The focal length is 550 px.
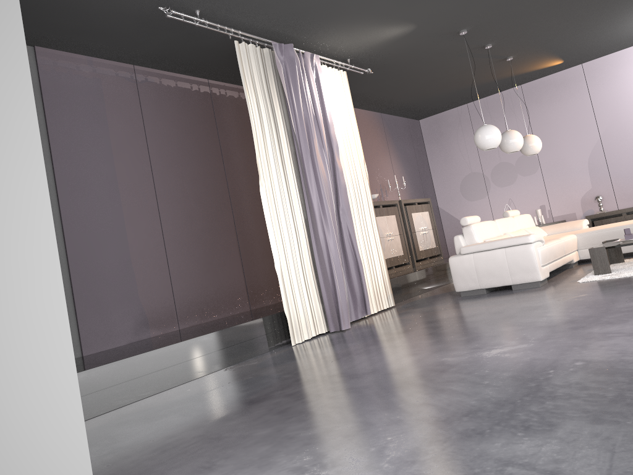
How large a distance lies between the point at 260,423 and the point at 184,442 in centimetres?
35

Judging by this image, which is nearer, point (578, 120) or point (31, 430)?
point (31, 430)

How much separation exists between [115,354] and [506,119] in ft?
26.0

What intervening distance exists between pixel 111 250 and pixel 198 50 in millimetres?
2168

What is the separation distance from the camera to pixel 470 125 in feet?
33.3

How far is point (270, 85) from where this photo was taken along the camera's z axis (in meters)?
5.39

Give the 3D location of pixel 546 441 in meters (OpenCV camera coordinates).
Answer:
(0.72, 0.72, 1.71)

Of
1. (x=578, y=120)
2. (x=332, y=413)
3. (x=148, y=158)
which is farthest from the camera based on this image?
(x=578, y=120)

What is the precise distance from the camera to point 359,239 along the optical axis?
604cm

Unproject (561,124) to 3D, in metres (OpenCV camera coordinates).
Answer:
(4.12, -1.44, 9.20)

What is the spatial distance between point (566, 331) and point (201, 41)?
4.09 m

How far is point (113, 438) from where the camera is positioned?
283cm

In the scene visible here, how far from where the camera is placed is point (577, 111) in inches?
356

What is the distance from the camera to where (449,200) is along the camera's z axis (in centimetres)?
1044

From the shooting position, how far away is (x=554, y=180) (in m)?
9.31

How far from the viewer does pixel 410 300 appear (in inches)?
262

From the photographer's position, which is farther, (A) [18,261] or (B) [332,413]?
(B) [332,413]

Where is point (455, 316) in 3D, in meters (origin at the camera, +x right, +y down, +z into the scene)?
(1.18, 0.90, 4.63)

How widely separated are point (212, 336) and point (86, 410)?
113 centimetres

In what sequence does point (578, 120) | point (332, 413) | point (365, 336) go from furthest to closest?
point (578, 120)
point (365, 336)
point (332, 413)

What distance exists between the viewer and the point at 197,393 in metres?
3.59

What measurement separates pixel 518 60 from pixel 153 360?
6.74 metres

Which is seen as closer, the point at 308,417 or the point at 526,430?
the point at 526,430
